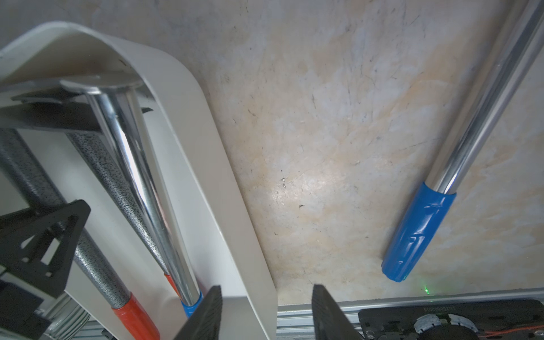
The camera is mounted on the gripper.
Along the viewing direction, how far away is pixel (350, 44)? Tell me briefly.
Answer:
Pixel (350, 44) is at a depth of 14.5 centimetres.
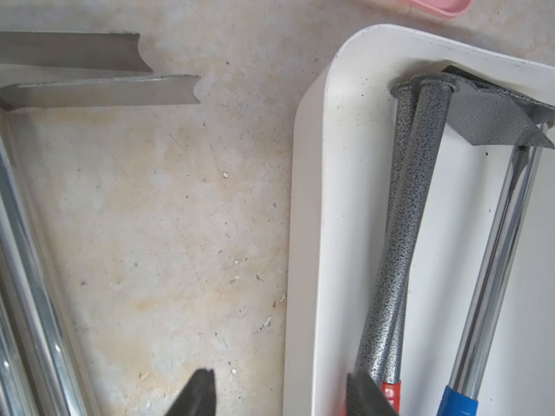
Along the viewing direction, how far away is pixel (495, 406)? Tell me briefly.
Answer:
Pixel (495, 406) is at a depth of 33.4 centimetres.
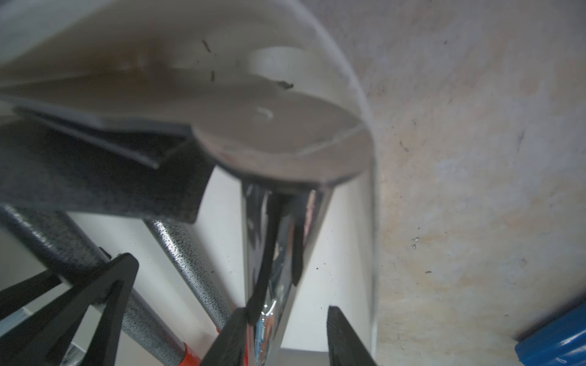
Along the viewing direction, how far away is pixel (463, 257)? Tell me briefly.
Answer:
Pixel (463, 257) is at a depth of 15.6 centimetres.
